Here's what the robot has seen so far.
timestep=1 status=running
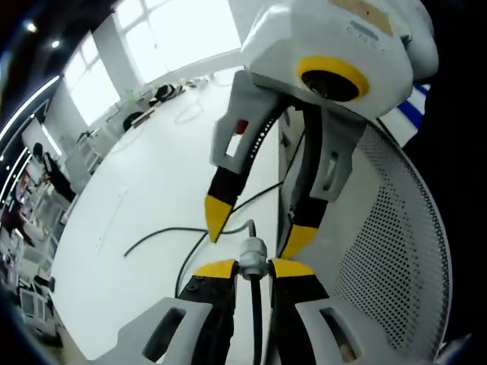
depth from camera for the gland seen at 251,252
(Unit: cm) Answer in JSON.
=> {"answer_cm": 11.3}
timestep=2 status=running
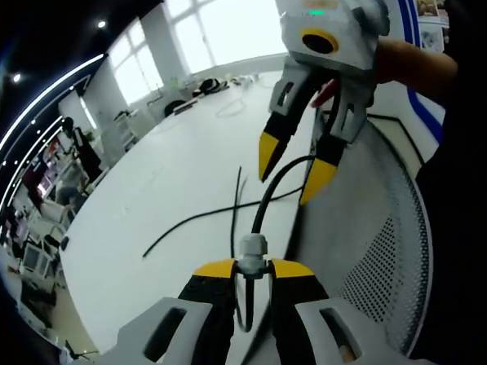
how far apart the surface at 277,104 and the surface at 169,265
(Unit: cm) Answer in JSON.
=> {"answer_cm": 39.9}
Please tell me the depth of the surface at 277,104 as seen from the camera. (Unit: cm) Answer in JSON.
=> {"answer_cm": 14.3}
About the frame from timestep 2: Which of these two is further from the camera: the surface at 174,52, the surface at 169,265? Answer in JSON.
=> {"answer": "surface at 174,52"}
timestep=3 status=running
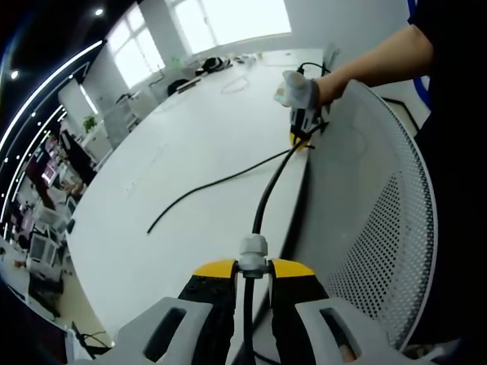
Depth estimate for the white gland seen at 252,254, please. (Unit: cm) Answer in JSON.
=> {"answer_cm": 10.8}
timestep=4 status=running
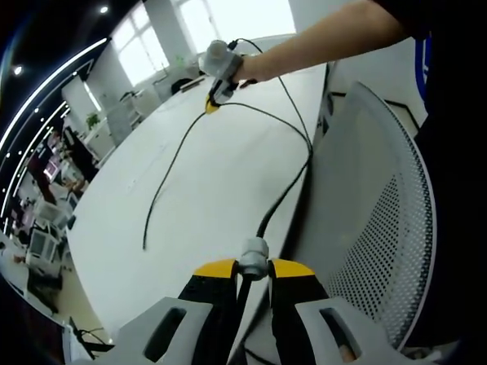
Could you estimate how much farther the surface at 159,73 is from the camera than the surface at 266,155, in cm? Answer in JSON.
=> {"answer_cm": 205.2}
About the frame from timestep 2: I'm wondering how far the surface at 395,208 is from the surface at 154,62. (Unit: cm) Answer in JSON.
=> {"answer_cm": 346.0}
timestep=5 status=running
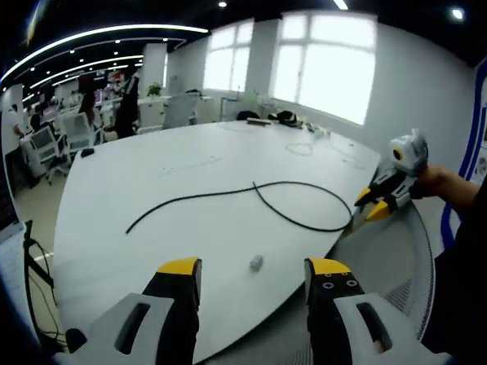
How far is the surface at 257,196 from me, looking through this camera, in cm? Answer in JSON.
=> {"answer_cm": 55.3}
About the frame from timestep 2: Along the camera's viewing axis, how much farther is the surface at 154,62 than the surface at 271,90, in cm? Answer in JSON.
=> {"answer_cm": 115.6}
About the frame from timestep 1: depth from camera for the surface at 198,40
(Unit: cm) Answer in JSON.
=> {"answer_cm": 158.0}
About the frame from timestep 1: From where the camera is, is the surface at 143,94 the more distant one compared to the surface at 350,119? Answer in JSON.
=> {"answer": true}
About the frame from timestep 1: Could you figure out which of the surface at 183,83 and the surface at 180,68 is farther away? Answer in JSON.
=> {"answer": "surface at 180,68"}
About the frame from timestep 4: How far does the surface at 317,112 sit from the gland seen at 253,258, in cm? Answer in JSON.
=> {"answer_cm": 58.2}
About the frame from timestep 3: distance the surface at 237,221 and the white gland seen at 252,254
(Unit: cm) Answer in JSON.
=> {"answer_cm": 25.9}
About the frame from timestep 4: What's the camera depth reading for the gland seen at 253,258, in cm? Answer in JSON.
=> {"answer_cm": 10.5}
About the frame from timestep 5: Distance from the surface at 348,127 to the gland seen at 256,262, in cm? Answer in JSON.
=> {"answer_cm": 226.9}
